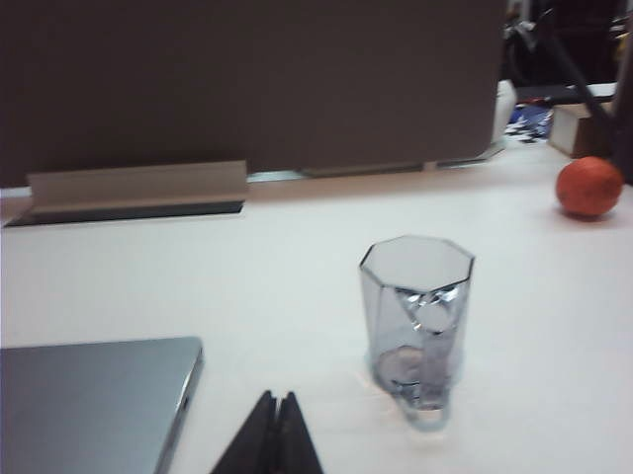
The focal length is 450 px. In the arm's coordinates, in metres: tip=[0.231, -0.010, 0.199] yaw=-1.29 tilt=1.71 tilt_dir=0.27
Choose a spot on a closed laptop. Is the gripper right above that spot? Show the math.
Closed laptop: at (93, 399)
Going straight down, the gripper lands: below the picture
Gap right in the picture ~ -0.176 m
Gap up in the picture ~ 0.182 m
Picture right, in the arm's axes = (cos(yaw), sin(yaw)) = (cos(-1.29), sin(-1.29)) = (0.277, -0.961)
Picture up, in the arm's axes = (-sin(yaw), cos(yaw)) = (0.961, 0.277)
Move = gap right * picture right + gap up * picture up = -0.176 * (0.277, -0.961) + 0.182 * (0.961, 0.277) = (0.126, 0.220) m
New position = tip + move = (0.231, -0.010) + (0.126, 0.220) = (0.357, 0.210) m
Length of the move = sqrt(0.126**2 + 0.220**2) = 0.254 m
Lined up (within 0.02 m)? 0.254 >= 0.02, so no
